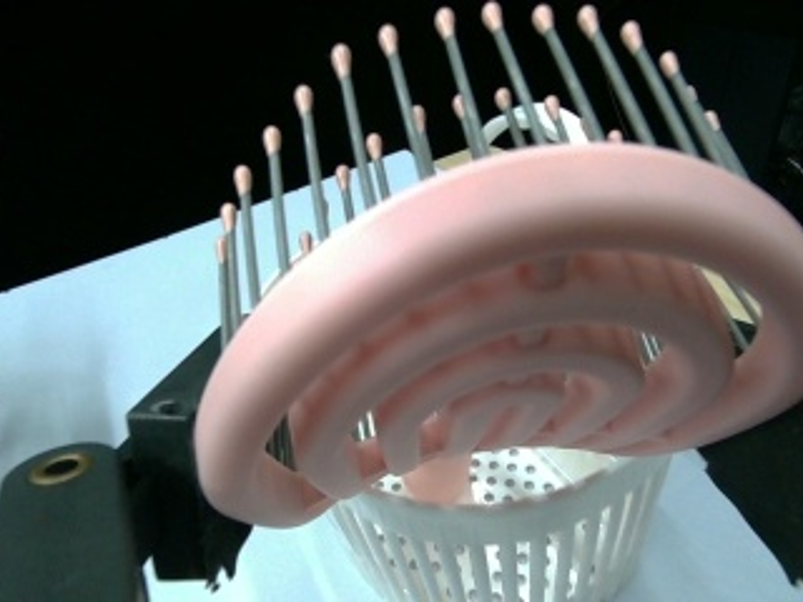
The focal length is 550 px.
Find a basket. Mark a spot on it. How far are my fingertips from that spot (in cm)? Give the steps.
Where the fingertips would meet: pixel (476, 332), depth ≈ 11.2 cm
Basket: pixel (505, 533), depth ≈ 13.6 cm
Ahead = object depth - fingertip depth = 13.6 - 11.2 = 2.4 cm
Right of the fingertips ≈ 0.9 cm
Down from the fingertips ≈ 5.2 cm
Distance = √(ahead² + right² + down²) = √(2.4² + 0.9² + 5.2²) = 5.8 cm
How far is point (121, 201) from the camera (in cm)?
84.8
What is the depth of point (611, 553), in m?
0.169
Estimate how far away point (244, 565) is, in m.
0.231
